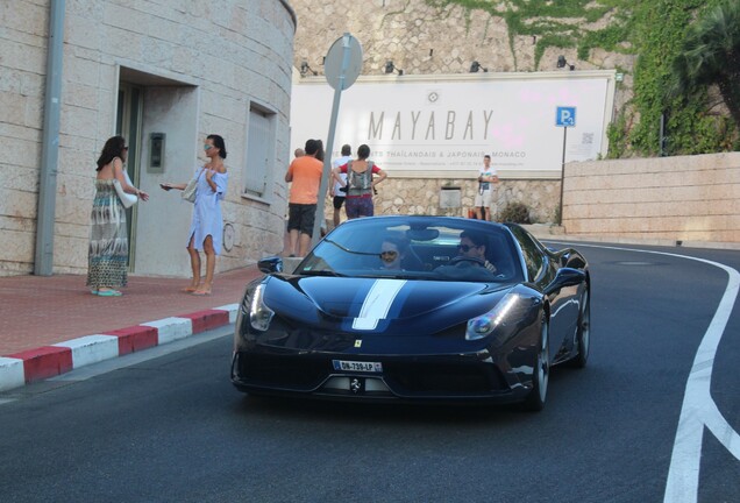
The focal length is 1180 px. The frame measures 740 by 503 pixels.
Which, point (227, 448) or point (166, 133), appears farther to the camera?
point (166, 133)

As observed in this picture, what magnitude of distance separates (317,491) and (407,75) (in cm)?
3189

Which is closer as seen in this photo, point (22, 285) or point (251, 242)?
point (22, 285)

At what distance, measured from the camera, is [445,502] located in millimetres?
4559

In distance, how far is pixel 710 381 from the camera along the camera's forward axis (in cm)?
762

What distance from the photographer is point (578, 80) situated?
33.6m

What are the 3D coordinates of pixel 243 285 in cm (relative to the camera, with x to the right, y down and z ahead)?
(-154, 42, 1448)

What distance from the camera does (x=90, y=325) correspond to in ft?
31.3

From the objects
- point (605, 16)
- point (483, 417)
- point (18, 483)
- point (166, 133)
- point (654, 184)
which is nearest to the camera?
point (18, 483)

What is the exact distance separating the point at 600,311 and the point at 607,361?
3292 millimetres

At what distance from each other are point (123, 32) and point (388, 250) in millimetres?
8487

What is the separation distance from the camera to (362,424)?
6094 millimetres

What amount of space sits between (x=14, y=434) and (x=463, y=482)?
7.68ft

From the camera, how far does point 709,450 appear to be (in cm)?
555

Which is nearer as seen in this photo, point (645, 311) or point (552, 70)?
point (645, 311)

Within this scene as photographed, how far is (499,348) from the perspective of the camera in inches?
237

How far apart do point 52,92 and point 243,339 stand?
26.4 ft

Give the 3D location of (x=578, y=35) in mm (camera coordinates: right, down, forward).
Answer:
(6074, -6277, 34406)

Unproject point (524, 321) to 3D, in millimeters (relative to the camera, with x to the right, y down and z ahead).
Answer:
(815, 372, 6254)

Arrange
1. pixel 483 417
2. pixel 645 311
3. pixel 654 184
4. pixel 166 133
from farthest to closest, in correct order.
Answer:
pixel 654 184, pixel 166 133, pixel 645 311, pixel 483 417

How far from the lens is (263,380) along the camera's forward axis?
621 centimetres

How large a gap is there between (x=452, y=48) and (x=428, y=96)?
5.61 ft

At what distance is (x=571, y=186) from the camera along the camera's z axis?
31312 mm
